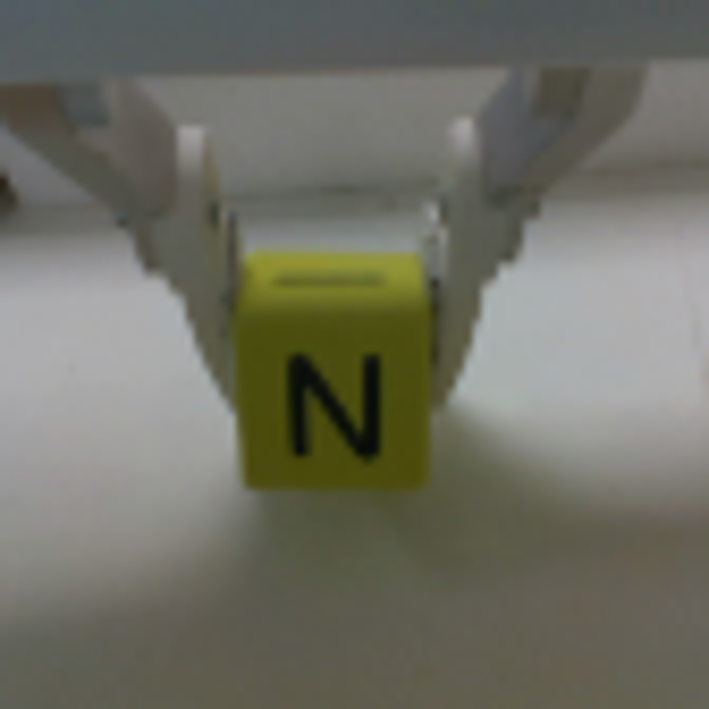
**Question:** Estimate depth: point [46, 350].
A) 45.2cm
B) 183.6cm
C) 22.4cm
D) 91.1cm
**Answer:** C) 22.4cm

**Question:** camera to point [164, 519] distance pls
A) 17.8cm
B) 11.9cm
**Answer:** A) 17.8cm

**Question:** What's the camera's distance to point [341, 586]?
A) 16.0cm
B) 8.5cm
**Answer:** A) 16.0cm

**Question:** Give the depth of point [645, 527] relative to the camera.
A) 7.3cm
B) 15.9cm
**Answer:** B) 15.9cm

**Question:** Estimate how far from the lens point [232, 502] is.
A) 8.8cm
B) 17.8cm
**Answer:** B) 17.8cm

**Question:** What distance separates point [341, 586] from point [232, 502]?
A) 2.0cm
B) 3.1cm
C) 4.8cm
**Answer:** B) 3.1cm

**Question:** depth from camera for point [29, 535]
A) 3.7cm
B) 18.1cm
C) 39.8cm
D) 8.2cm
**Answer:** B) 18.1cm

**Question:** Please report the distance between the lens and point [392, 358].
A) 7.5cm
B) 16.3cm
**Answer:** B) 16.3cm

